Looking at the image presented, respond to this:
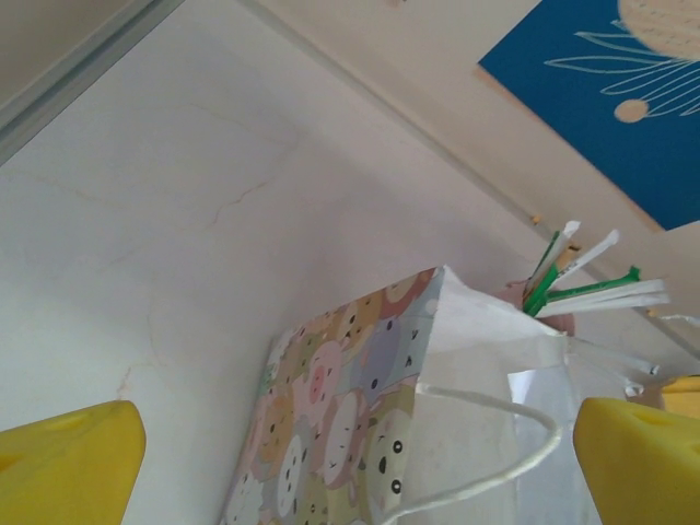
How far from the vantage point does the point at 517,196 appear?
2.399 feet

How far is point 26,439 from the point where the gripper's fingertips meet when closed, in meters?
0.061

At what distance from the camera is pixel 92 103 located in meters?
0.443

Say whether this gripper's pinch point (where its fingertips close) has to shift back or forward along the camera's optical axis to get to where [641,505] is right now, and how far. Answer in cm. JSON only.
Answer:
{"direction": "back", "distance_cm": 2.0}

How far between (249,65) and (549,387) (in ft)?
1.664

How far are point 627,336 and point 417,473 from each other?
23.44 inches

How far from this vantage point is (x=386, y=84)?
647mm

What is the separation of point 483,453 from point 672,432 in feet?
0.883

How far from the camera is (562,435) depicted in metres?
0.269

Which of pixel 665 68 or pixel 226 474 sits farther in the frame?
pixel 665 68

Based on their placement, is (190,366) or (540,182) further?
(540,182)

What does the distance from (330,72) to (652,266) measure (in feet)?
2.101

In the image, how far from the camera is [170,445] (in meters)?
0.381

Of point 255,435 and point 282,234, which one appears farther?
point 282,234

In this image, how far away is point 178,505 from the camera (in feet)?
1.217

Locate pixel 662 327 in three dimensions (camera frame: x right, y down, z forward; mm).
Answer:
(620, 131, 847)

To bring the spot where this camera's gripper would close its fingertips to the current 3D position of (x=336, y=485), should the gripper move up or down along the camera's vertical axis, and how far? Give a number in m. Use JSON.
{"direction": "down", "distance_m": 0.083}

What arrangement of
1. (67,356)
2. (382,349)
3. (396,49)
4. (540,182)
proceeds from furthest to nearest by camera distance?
(540,182), (396,49), (67,356), (382,349)

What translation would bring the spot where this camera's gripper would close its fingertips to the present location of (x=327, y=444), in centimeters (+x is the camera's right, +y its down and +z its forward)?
(-1.5, 7.3, 15.9)

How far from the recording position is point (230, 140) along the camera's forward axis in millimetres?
507

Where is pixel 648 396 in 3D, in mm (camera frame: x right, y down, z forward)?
(476, 216, 682)

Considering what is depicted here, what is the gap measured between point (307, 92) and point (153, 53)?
0.636 feet

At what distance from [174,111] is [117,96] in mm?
58

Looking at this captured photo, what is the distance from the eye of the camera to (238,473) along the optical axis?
1.249 ft

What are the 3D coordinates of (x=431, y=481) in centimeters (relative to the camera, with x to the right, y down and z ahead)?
(6.5, 17.8, 34.5)

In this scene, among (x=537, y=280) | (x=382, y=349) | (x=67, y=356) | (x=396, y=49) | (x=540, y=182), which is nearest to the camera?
(x=382, y=349)

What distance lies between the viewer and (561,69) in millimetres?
541
